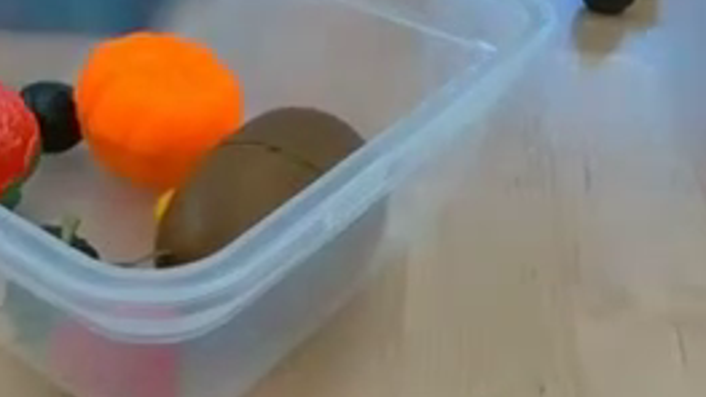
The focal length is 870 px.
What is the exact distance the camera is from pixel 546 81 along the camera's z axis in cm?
36.7

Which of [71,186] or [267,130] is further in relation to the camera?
[71,186]

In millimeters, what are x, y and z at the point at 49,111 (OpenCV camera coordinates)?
(-98, -29, 274)

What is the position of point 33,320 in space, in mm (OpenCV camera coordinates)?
(-74, 28, 191)

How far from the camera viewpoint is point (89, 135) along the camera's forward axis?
10.26 inches

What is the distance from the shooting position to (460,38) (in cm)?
26.3

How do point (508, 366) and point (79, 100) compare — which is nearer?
point (508, 366)

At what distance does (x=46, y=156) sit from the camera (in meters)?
0.288

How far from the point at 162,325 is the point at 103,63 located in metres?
0.138

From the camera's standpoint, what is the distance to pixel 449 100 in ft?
0.618

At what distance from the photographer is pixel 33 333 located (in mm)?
197

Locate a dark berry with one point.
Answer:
(46,111)

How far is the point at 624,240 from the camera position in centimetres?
28.6

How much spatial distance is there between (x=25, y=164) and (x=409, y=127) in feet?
0.385

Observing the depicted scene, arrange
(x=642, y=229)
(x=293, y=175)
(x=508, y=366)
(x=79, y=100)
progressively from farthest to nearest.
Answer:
(x=642, y=229)
(x=79, y=100)
(x=508, y=366)
(x=293, y=175)

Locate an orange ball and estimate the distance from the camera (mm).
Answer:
(159,100), 254 mm

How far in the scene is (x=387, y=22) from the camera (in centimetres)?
27.7

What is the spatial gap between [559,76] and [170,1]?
15.8cm

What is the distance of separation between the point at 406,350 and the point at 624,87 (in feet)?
0.585
